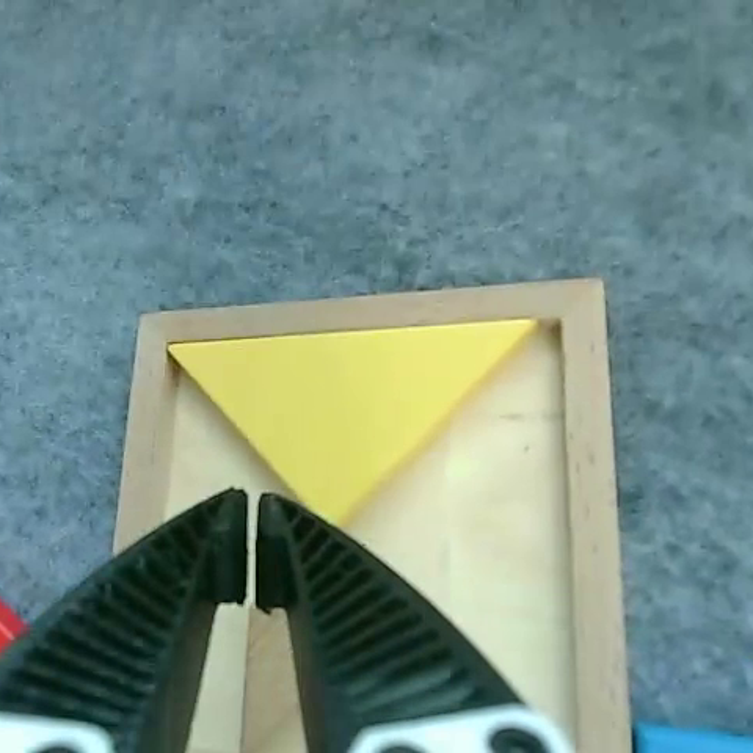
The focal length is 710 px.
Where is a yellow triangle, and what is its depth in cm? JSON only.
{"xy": [353, 394], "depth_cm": 17.1}
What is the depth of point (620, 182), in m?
0.172
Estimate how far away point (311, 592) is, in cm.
9.8
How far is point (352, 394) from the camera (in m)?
0.171
